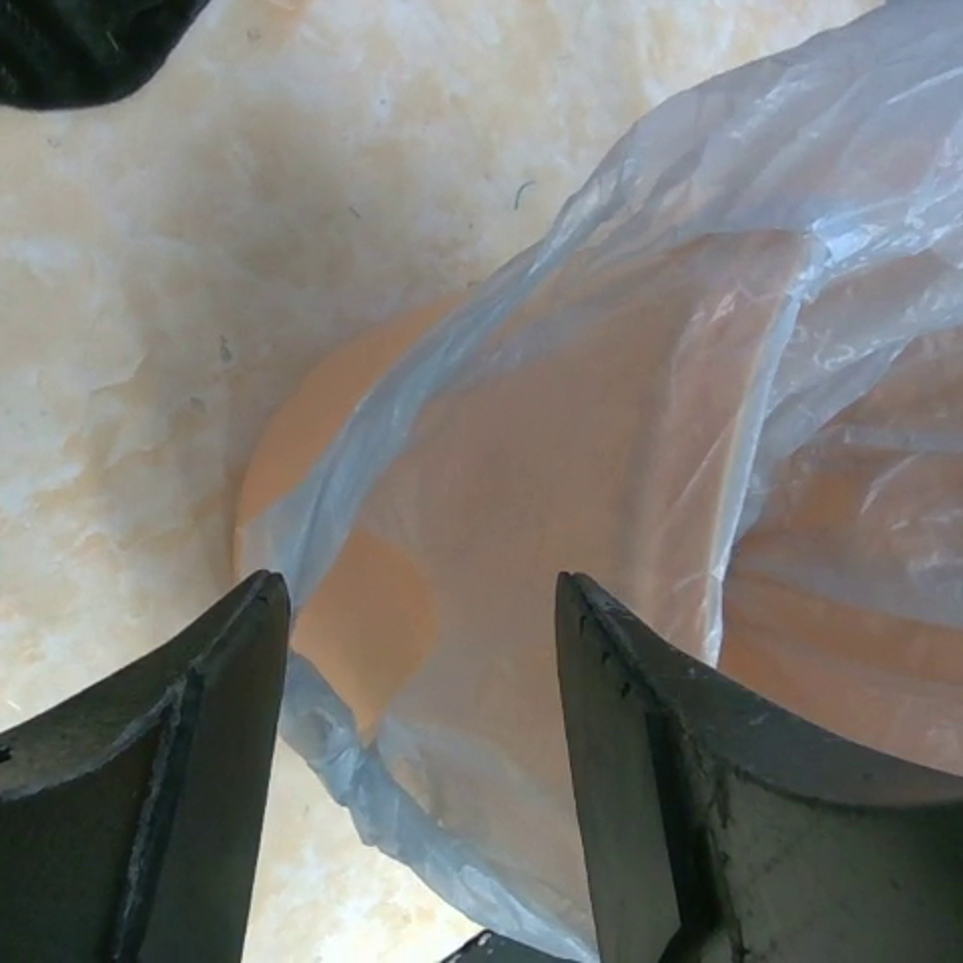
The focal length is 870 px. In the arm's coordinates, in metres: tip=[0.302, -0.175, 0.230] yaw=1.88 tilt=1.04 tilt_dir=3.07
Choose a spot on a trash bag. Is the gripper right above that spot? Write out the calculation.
Trash bag: at (721, 412)
Going straight down, the gripper lands at: (109, 556)
Gap right in the picture ≈ 0.046 m
Gap up in the picture ≈ 0.033 m
Picture right, in the arm's axes = (cos(yaw), sin(yaw)) = (cos(1.88), sin(1.88)) = (-0.304, 0.953)
Picture up, in the arm's axes = (-sin(yaw), cos(yaw)) = (-0.953, -0.304)
Move = gap right × picture right + gap up × picture up = 0.046 × (-0.304, 0.953) + 0.033 × (-0.953, -0.304) = (-0.045, 0.034) m
Goal = tip + move = (0.302, -0.175) + (-0.045, 0.034) = (0.257, -0.141) m
Distance to move = √((-0.045)² + 0.034²) = 0.056 m
Lined up (within 0.02 m)? 0.056 ≥ 0.02, so no
